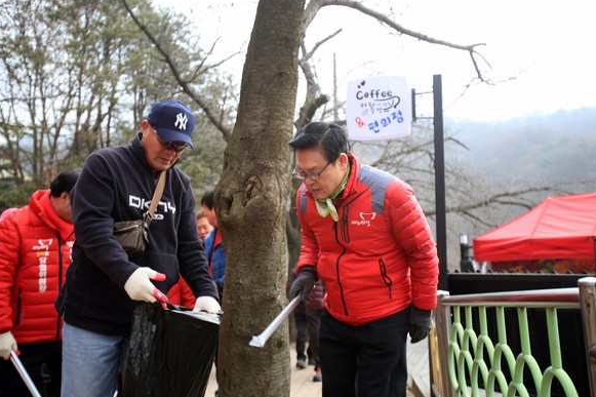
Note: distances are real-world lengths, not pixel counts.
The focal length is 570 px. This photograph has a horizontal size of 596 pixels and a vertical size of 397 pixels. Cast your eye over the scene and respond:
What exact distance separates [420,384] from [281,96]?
3.87m

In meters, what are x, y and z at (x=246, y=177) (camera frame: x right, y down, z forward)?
(-0.31, -0.12, 3.45)

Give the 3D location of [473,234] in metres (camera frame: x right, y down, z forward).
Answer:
(5.17, 1.06, 16.69)

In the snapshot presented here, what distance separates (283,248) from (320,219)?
69 cm

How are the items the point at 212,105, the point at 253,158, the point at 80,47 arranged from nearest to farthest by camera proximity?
the point at 253,158
the point at 212,105
the point at 80,47

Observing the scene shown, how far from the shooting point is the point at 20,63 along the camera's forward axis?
1440 centimetres

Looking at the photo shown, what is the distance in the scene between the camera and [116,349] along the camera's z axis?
8.67ft

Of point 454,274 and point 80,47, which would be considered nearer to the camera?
point 454,274

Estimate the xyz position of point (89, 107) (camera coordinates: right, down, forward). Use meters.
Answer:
(-5.79, -2.54, 15.81)

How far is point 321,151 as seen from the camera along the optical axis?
2.80 meters

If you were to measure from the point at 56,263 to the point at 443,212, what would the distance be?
3825 mm

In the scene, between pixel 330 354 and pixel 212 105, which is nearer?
pixel 330 354

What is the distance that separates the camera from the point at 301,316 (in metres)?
8.74

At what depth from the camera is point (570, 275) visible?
211 inches

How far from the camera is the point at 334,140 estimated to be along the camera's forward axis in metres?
2.83

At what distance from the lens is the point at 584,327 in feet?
5.77

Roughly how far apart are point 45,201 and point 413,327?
2.39 m

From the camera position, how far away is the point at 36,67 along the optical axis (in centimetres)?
1450

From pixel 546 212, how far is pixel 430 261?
9629 millimetres

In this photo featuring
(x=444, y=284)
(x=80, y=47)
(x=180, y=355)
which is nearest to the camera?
(x=180, y=355)

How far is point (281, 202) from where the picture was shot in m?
3.44

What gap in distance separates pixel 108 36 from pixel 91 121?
2.51m

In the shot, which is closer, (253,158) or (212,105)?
(253,158)
